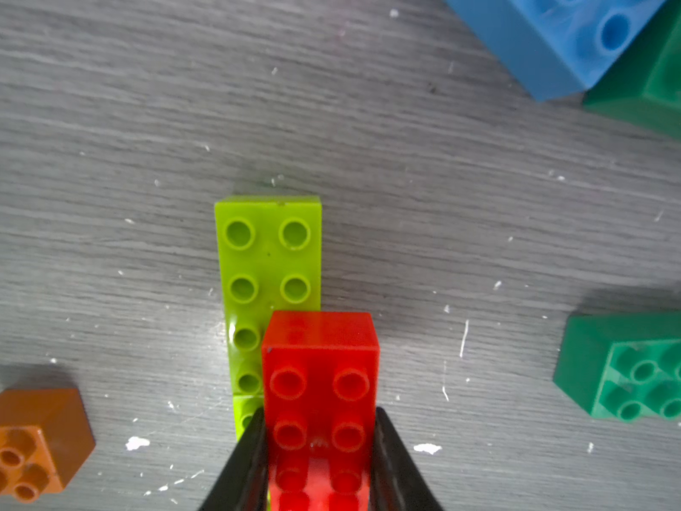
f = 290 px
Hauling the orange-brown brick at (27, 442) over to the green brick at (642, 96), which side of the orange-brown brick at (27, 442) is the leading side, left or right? right
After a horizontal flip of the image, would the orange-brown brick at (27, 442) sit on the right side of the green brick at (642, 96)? yes
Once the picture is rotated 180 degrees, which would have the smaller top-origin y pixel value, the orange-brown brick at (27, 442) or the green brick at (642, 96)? the orange-brown brick
